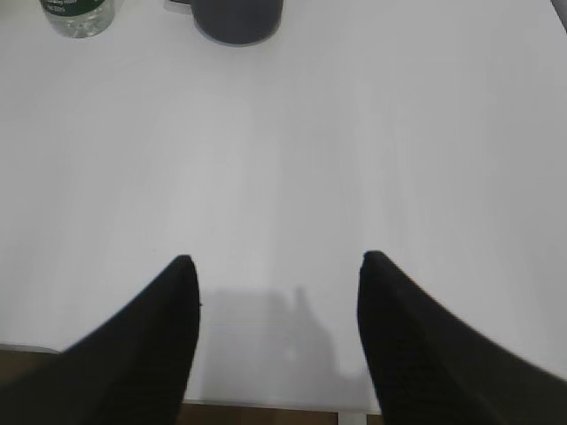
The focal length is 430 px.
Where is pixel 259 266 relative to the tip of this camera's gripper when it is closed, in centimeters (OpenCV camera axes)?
(-1.7, 2.2, 17.3)

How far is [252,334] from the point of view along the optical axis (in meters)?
0.271

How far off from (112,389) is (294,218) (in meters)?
0.255

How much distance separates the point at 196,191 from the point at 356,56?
0.676 ft

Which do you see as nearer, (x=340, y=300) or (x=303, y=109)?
(x=340, y=300)

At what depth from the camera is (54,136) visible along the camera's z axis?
34.3cm

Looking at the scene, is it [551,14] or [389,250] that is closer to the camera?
[389,250]

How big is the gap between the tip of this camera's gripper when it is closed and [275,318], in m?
0.164

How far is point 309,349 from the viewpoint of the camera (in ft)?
0.880

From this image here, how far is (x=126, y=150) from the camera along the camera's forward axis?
1.113 feet

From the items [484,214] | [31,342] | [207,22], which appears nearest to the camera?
[31,342]

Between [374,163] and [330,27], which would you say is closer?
[374,163]

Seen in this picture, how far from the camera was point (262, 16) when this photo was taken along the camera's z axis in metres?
0.393

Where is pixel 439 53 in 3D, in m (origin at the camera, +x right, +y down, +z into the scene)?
(0.148, -0.137, 0.420)

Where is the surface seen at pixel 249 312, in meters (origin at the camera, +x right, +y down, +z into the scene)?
(-0.023, 0.074, 0.278)

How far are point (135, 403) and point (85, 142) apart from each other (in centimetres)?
31.2

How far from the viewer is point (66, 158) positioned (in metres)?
0.333

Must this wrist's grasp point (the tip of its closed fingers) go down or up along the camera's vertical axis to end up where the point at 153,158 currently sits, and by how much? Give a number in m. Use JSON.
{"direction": "up", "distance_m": 0.055}

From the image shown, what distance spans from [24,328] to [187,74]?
236mm

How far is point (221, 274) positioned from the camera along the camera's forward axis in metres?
0.290

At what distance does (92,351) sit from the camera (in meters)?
0.074

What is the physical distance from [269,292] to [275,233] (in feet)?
0.143

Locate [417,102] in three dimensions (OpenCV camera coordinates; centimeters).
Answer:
(11.6, -8.3, 38.4)

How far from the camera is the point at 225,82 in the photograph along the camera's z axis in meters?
0.385

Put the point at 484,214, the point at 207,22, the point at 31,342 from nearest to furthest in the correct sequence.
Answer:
the point at 31,342, the point at 484,214, the point at 207,22

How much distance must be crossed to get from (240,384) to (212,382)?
0.017m

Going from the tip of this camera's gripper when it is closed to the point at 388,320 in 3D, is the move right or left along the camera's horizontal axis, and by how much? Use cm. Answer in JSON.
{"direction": "right", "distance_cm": 2.4}
